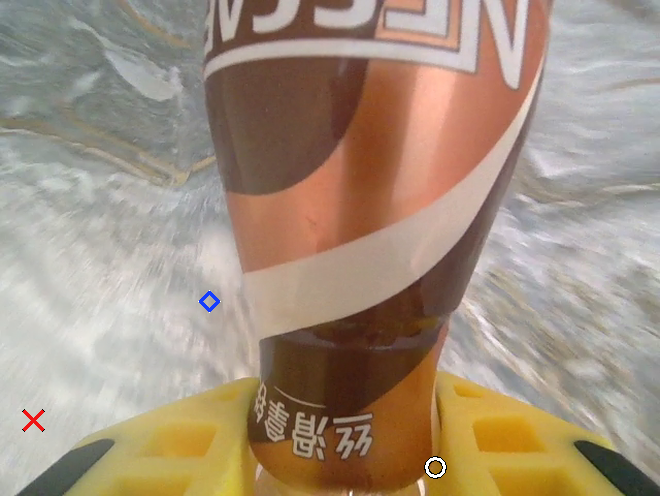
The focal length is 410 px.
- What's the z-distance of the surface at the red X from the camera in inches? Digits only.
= 5.5
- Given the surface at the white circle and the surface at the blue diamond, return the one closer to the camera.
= surface at the white circle
